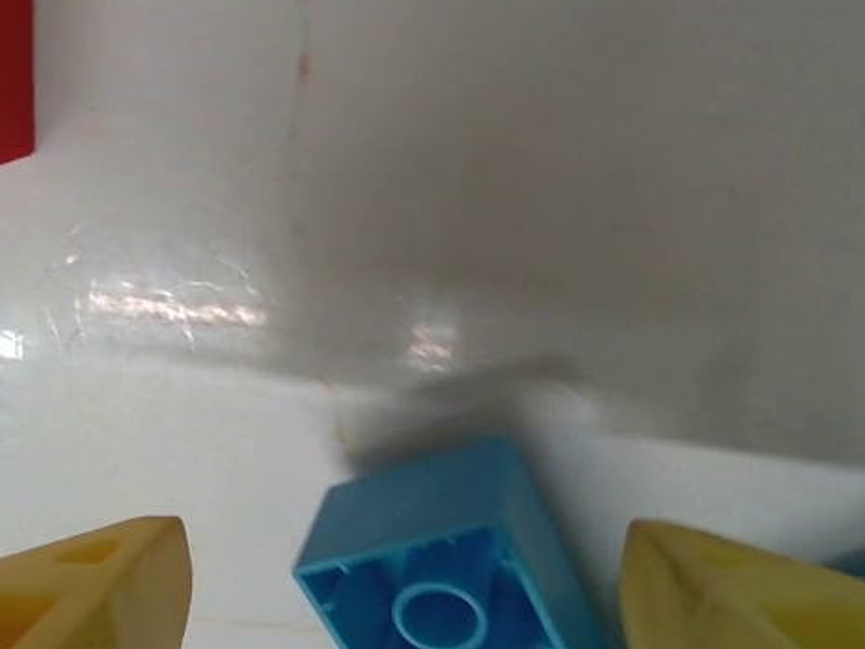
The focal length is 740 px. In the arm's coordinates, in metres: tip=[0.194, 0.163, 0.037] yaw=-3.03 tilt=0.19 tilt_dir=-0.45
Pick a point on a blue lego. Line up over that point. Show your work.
Blue lego: at (433, 571)
Spot straight below the gripper: (417, 520)
Gap right in the image ≈ 0.003 m
Gap up in the image ≈ -0.007 m
Image right, in the arm's axes = (cos(yaw), sin(yaw)) = (cos(-3.03), sin(-3.03)) = (-0.994, -0.111)
Image up, in the arm's axes = (-sin(yaw), cos(yaw)) = (0.111, -0.994)
Move = gap right × image right + gap up × image up = 0.003 × (-0.994, -0.111) + (-0.007) × (0.111, -0.994) = (-0.004, 0.007) m
Target = tip + move = (0.194, 0.163) + (-0.004, 0.007) = (0.190, 0.170) m
Length of the move = √((-0.004)² + 0.007²) = 0.008 m
Lined up to begin with (within 0.02 m)? 0.008 < 0.02, so yes
